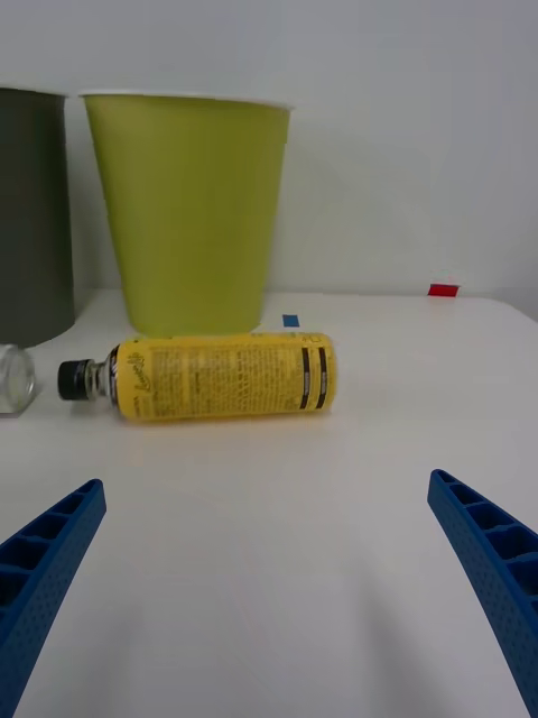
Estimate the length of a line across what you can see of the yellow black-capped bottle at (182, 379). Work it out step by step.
Physical size ~ 20.4 cm
Edges: (57, 385), (335, 372)
Apparent size = sqrt((335 - 57)**2 + (385 - 372)**2) = 278 px
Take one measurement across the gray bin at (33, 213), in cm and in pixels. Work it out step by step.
Physical size ~ 22.5 cm
Edges: (38, 92), (38, 343)
Apparent size = 343 - 92 = 251 px
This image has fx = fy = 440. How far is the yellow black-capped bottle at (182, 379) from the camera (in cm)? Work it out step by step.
Distance = focal length * physical size / apparent size = 440 * 20.4 / 278 = 32.3 cm
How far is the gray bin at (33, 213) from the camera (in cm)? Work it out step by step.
Distance = focal length * physical size / apparent size = 440 * 22.5 / 251 = 39.4 cm
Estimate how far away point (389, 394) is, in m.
0.40
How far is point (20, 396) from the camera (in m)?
0.34
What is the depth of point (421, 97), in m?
0.51
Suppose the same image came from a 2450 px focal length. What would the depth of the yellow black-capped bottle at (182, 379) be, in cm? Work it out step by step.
Distance = focal length * physical size / apparent size = 2450 * 20.4 / 278 = 179.8 cm
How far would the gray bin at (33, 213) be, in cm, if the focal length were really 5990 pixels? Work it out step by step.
Distance = focal length * physical size / apparent size = 5990 * 22.5 / 251 = 537.0 cm
